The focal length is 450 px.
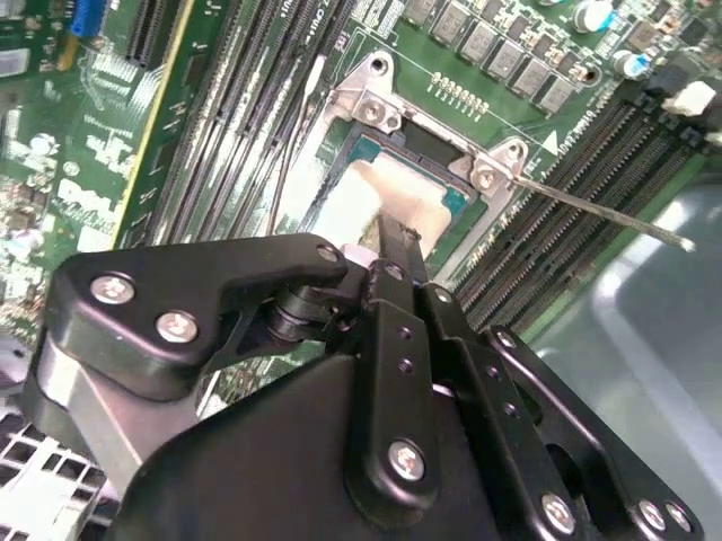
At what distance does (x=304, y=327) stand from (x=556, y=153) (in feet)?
0.370

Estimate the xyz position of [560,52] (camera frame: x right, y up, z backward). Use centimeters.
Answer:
(6.4, 6.9, -14.2)

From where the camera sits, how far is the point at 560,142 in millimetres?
157

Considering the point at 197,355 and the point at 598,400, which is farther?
the point at 598,400

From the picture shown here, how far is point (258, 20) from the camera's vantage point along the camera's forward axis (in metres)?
0.139

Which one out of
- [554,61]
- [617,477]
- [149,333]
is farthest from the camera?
[554,61]

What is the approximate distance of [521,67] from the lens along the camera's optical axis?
5.60 inches

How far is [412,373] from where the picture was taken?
0.081m

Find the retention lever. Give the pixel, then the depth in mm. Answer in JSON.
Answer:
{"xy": [598, 209], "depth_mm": 117}

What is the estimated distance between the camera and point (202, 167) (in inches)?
6.42

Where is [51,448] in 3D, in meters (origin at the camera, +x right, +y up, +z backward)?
(-0.170, -0.099, -0.243)

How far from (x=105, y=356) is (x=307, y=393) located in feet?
0.101

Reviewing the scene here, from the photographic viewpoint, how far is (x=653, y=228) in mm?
101

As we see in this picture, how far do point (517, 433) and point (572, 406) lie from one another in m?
0.032

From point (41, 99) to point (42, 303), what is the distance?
9.4 centimetres

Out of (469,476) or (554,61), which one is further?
(554,61)

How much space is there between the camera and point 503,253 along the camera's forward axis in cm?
17.7

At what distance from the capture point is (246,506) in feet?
0.173
